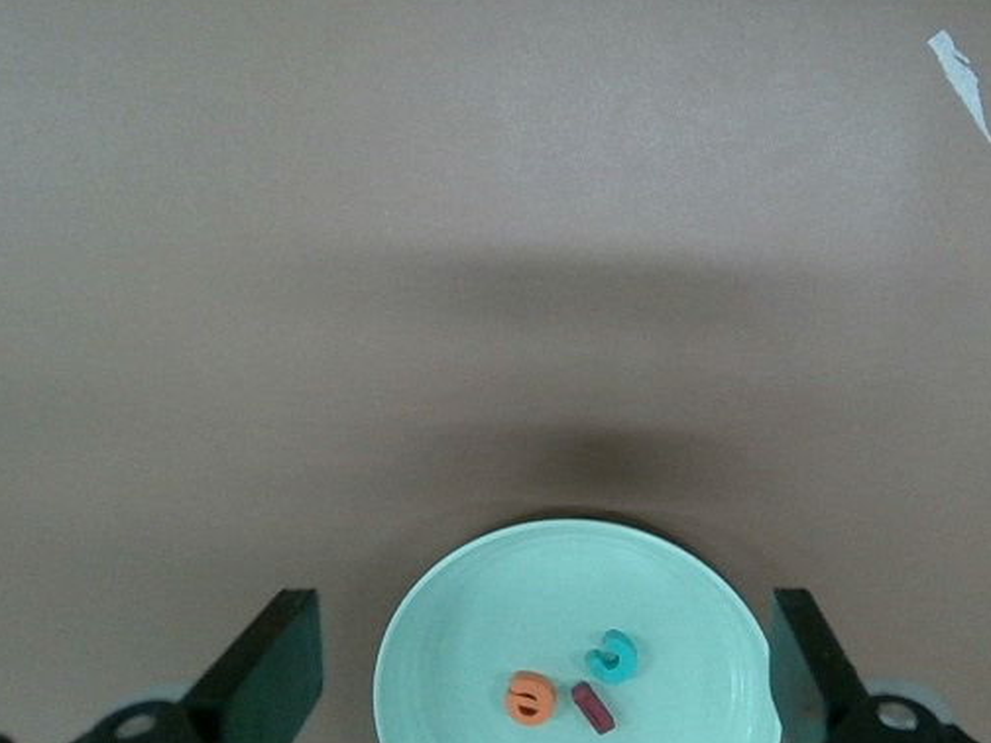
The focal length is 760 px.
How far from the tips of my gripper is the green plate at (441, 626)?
23.9 centimetres
